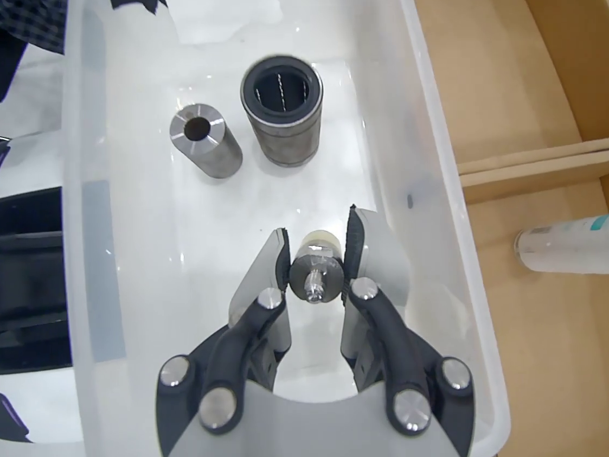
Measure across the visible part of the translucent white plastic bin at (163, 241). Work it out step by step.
Actual size ≈ 19.2 cm
Opposite edges: (66, 251), (459, 187)
Apparent size = sqrt((459 - 66)^2 + (251 - 187)^2) = 398 px
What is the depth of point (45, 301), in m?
0.45
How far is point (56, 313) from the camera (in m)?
0.45
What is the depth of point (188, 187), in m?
0.22
